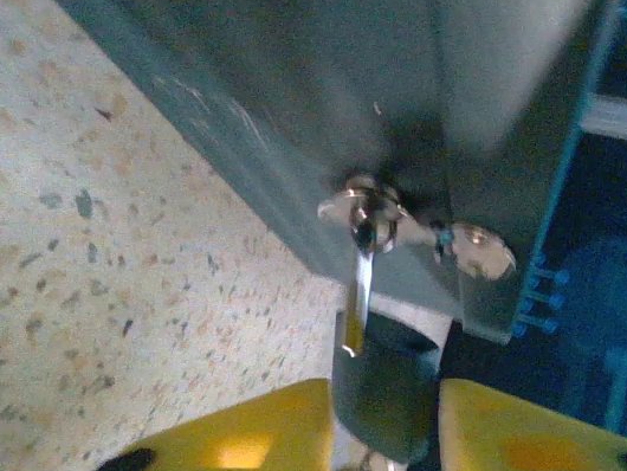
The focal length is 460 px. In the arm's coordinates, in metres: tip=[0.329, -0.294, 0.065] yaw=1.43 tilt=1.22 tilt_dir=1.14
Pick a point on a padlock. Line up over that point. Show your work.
Padlock: at (379, 382)
Where the gripper would land: (384, 402)
Gap right in the image ≈ 0.003 m
Gap up in the image ≈ 0.001 m
Image right, in the arm's axes = (cos(yaw), sin(yaw)) = (cos(1.43), sin(1.43)) = (0.140, 0.990)
Image up, in the arm's axes = (-sin(yaw), cos(yaw)) = (-0.990, 0.140)
Move = gap right × image right + gap up × image up = 0.003 × (0.140, 0.990) + 0.001 × (-0.990, 0.140) = (-0.001, 0.003) m
Goal = tip + move = (0.329, -0.294) + (-0.001, 0.003) = (0.328, -0.291) m
Length of the move = √((-0.001)² + 0.003²) = 0.003 m
Lined up before the move (within 0.02 m)? 0.003 < 0.02, so yes
